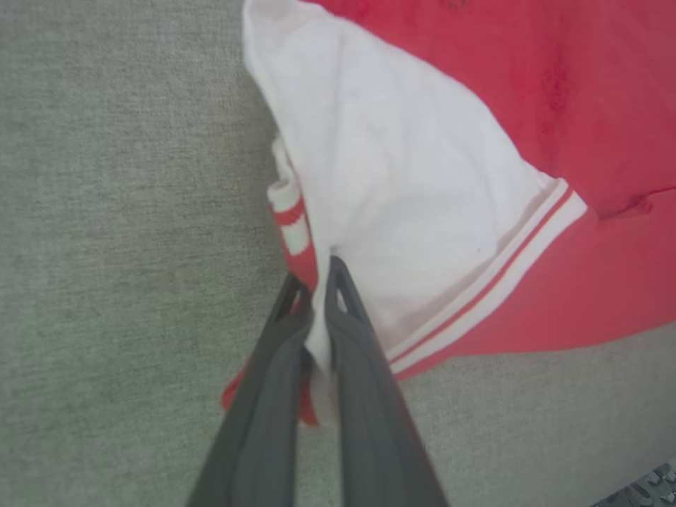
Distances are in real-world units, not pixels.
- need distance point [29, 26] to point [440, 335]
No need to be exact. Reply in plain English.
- ~197 millimeters
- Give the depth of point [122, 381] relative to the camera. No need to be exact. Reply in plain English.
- 117 millimeters or so.
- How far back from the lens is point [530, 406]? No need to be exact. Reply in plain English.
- Roughly 173 millimeters.
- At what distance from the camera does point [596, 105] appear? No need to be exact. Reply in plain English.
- About 183 millimeters from the camera.
